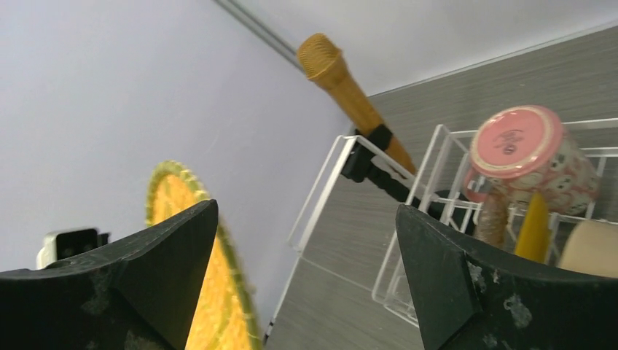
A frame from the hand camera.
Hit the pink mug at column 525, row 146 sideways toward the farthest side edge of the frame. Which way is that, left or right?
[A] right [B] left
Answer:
[B] left
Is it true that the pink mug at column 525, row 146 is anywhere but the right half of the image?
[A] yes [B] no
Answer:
[B] no
